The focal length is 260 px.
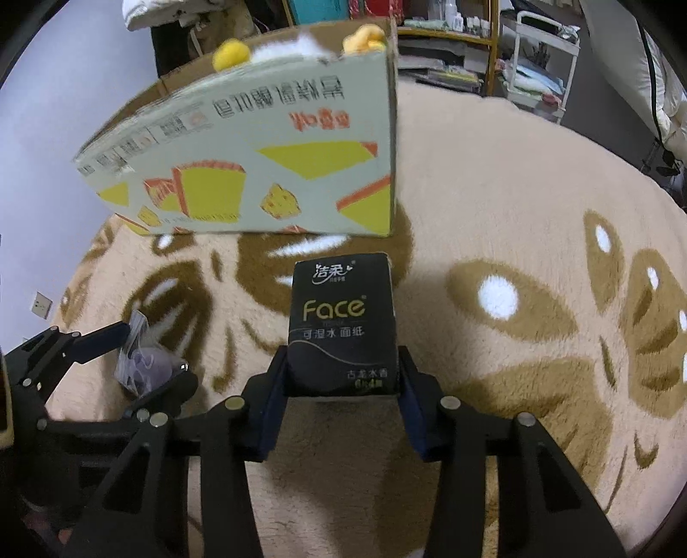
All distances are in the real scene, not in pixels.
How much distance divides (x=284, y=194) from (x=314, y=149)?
0.035 metres

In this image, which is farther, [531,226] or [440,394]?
[531,226]

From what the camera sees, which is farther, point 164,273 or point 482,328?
point 164,273

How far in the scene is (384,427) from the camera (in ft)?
0.368

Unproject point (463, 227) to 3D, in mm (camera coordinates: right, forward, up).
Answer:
(77, 153, 37)

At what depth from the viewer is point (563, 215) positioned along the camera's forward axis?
0.474ft

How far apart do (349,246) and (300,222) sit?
0.033 meters

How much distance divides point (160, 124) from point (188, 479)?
195mm

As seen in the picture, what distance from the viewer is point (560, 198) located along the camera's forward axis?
15.2cm

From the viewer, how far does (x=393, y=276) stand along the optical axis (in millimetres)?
146

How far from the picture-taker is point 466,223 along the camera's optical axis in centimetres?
15.4

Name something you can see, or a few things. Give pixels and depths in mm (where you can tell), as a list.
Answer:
- printed cardboard box (266, 159): 106 mm
- white cart (537, 55)

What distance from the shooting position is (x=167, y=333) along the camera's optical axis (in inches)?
6.05

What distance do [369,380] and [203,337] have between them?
0.369 ft

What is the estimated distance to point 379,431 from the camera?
0.112 metres

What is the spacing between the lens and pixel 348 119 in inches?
3.26

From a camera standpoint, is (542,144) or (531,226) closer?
(531,226)

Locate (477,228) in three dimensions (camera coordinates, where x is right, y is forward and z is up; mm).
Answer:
(86, 151, 36)
